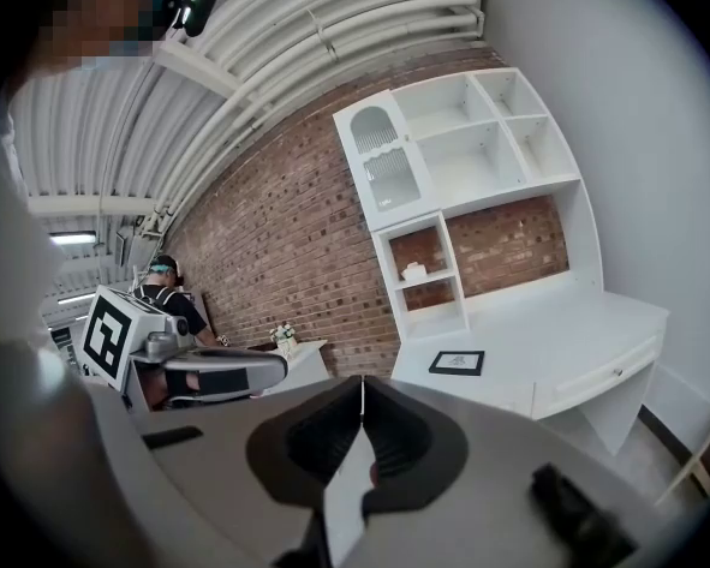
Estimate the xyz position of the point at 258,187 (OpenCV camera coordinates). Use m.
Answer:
(-0.808, -0.804, 1.326)

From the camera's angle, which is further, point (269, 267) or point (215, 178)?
point (215, 178)

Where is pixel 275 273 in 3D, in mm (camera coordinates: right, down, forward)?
(-623, -86, 1364)

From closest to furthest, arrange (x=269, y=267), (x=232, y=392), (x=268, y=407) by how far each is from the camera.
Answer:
(x=268, y=407) → (x=232, y=392) → (x=269, y=267)

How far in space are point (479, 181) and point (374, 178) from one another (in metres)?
0.568

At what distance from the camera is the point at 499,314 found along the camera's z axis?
68.8cm

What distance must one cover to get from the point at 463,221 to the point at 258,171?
160.4 centimetres

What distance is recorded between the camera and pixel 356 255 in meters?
1.116

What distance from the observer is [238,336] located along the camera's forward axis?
65.80 inches

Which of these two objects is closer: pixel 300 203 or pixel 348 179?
pixel 348 179

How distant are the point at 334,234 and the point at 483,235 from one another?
0.887 metres

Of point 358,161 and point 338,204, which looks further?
point 338,204

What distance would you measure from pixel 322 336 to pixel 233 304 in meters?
1.044

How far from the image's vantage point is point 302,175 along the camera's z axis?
117.2cm

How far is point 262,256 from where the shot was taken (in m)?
1.393

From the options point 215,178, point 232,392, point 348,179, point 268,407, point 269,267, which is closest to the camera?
point 268,407

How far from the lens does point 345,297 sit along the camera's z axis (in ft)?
3.872

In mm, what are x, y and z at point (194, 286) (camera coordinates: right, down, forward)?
(-2082, 22, 1917)

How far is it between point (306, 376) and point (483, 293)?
1.157m

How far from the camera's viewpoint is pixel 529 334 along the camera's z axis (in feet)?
1.470

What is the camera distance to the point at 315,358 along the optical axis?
112.7 cm

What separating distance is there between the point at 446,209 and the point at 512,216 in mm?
519

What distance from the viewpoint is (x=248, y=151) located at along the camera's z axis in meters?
1.340
